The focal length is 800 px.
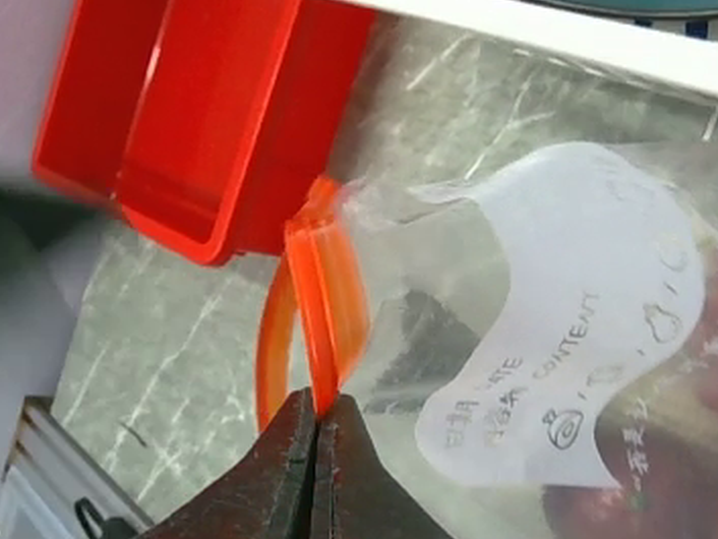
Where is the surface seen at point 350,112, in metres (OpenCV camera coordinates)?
(-0.006, -0.104, 0.538)

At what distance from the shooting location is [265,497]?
0.302ft

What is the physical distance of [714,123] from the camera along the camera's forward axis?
373 mm

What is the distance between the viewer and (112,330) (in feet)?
2.295

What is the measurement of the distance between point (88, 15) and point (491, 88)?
14.93 inches

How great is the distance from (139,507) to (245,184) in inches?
12.02

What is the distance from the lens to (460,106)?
47.6cm

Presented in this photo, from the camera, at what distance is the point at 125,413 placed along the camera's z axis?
26.22 inches

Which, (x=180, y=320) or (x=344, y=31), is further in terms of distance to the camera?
(x=180, y=320)

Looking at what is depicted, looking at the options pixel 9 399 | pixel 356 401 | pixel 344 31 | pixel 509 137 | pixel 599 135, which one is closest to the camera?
pixel 356 401

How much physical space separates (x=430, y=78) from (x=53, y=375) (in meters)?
0.497

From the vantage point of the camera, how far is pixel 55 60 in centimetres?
70.8

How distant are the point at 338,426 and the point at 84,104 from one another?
63.0cm

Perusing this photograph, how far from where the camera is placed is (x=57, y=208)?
0.255m

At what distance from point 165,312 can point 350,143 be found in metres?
0.224

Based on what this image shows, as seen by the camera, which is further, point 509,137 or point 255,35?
point 255,35

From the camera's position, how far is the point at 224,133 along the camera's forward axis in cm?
62.6

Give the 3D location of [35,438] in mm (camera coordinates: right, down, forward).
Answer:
(-312, 163, 754)

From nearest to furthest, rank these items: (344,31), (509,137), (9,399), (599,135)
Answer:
1. (599,135)
2. (509,137)
3. (344,31)
4. (9,399)

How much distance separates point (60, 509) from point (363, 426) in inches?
26.32

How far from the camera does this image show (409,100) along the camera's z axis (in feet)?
1.652

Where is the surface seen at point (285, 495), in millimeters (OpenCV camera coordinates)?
(-9, 27, 93)

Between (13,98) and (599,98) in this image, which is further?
(13,98)
